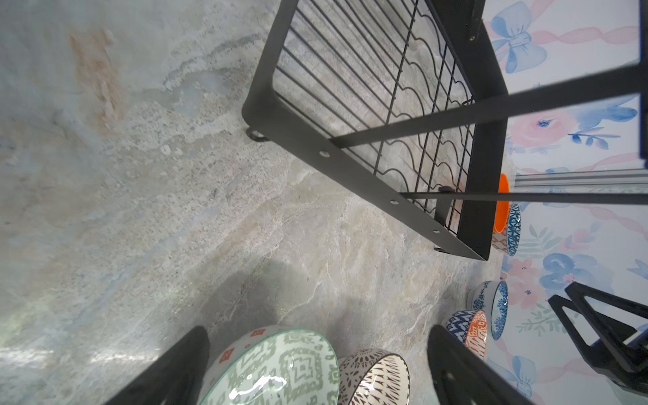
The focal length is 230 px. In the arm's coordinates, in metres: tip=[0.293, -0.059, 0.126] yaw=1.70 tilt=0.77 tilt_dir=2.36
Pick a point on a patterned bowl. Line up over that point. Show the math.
Patterned bowl: at (302, 374)
Where the gripper would land: (230, 272)
Offset right in the image ≈ 0.044 m
Offset up in the image ≈ -0.077 m
Image right, in the arm's axes = (cos(yaw), sin(yaw)) = (cos(1.70), sin(1.70)) = (-0.129, 0.992)
Image up, in the arm's axes = (-sin(yaw), cos(yaw)) = (-0.992, -0.129)
Move = offset right × image right + offset up × image up = 0.044 × (-0.129, 0.992) + (-0.077) × (-0.992, -0.129) = (0.071, 0.054) m
New position = tip + move = (0.293, -0.059) + (0.071, 0.054) = (0.364, -0.005) m
Length of the move = √(0.071² + 0.054²) = 0.089 m
Lined up already (within 0.02 m)? 0.089 ≥ 0.02, so no
